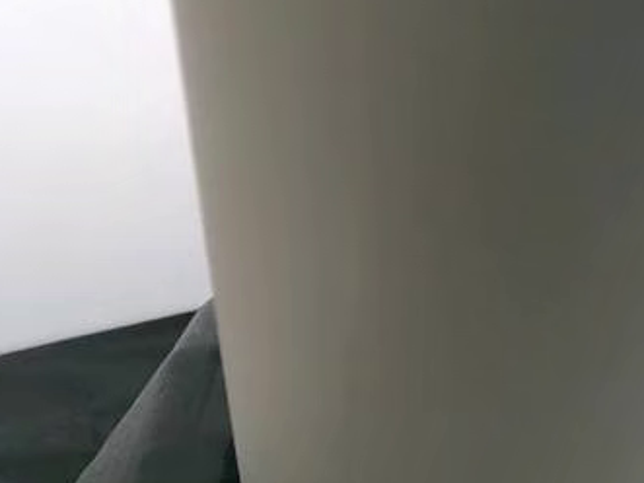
### the depth at the point at (512, 160)?
0.048 m

### Report the depth value at the point at (388, 271).
0.053 m

### Which of these two is further from the camera: the point at (635, 4), the point at (176, 406)?
The point at (176, 406)

### What's the range from the camera to the point at (409, 228)?
0.051 m

### Estimate depth: the point at (300, 6).
0.047 m

